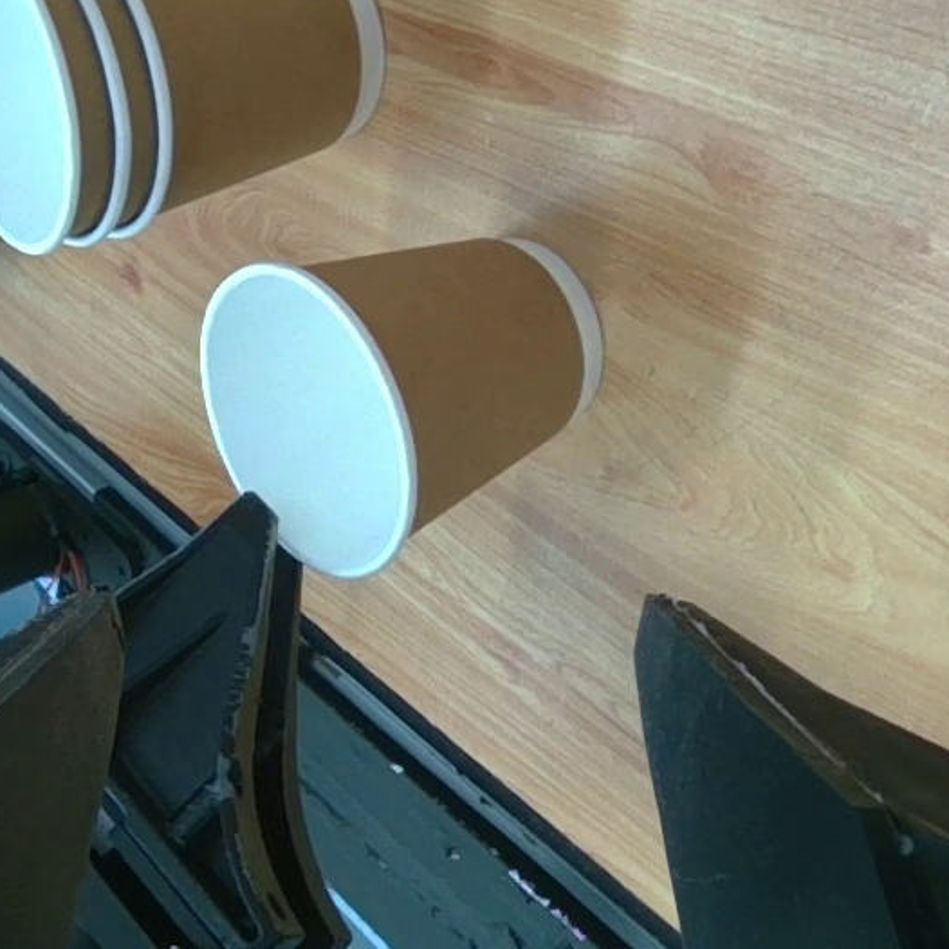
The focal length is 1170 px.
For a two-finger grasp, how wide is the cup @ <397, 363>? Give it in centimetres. 7.3 cm
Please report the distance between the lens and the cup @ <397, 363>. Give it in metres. 0.282 m
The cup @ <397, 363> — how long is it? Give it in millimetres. 114 mm
